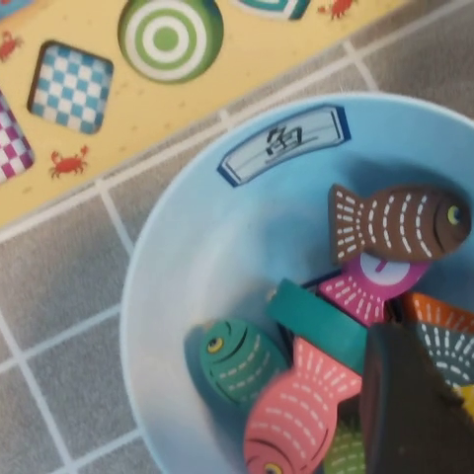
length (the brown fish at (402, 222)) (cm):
4.0
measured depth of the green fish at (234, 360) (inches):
7.0
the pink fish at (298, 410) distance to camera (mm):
166
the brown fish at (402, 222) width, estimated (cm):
2.2
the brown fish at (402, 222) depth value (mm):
171
